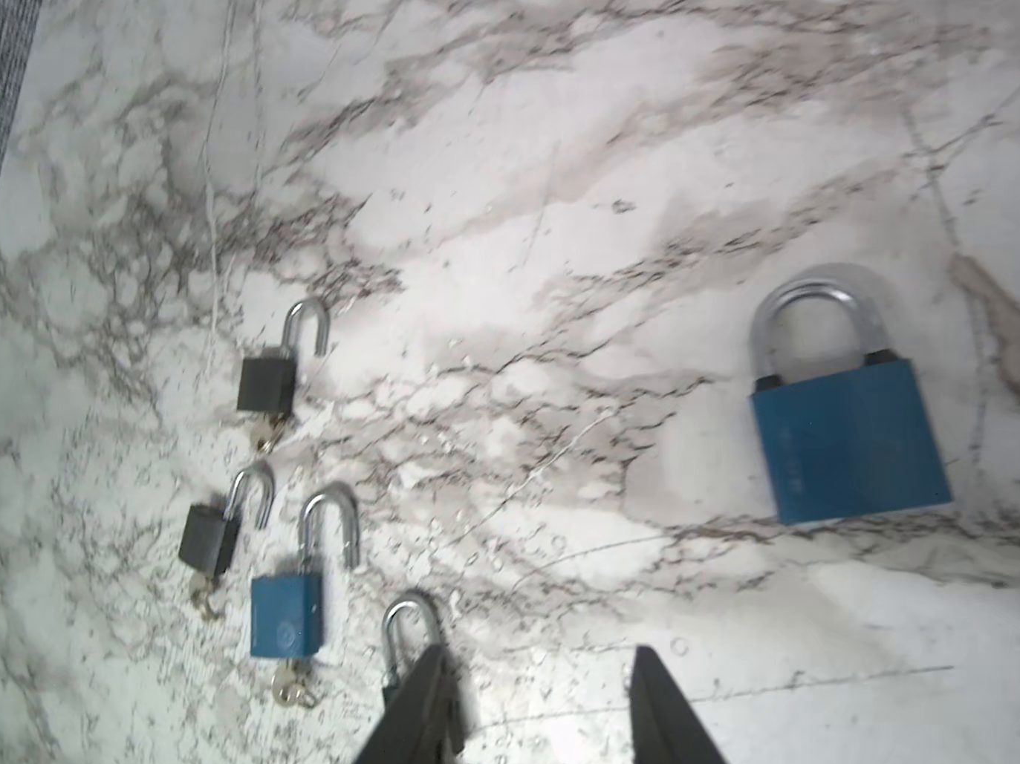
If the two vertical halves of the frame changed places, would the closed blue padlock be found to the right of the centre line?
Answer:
no
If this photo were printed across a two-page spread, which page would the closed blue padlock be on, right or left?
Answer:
right
